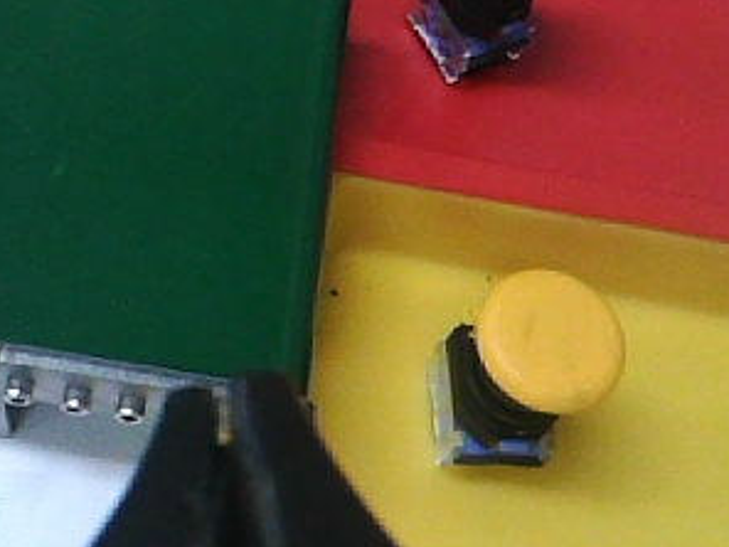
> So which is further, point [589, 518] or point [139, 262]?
Point [589, 518].
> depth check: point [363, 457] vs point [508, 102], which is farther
Point [508, 102].
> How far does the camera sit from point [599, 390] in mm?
About 319 millimeters.
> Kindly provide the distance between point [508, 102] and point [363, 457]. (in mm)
About 138 millimeters.
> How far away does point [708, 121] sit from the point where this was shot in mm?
About 444 millimeters.
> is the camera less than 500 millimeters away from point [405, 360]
Yes.
